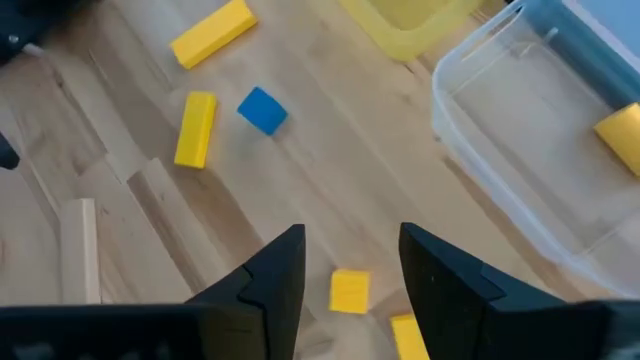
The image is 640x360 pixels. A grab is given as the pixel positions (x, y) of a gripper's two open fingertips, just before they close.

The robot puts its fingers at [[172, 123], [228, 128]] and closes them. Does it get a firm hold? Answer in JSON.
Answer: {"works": true}

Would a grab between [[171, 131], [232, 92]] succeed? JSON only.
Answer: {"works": true}

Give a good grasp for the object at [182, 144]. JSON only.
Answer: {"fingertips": [[178, 129], [219, 133]]}

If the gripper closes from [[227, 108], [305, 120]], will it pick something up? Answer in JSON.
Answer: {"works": true}

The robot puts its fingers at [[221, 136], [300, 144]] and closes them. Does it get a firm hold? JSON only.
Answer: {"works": false, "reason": "slips"}

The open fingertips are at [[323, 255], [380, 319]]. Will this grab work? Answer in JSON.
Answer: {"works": true}

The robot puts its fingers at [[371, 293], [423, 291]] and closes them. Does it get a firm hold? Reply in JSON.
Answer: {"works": false, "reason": "finger_hits_object"}

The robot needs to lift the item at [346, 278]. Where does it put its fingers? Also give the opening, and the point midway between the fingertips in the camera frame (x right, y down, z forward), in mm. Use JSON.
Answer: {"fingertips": [[323, 285], [380, 289]], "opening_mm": 51, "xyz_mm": [22, 94, 287]}

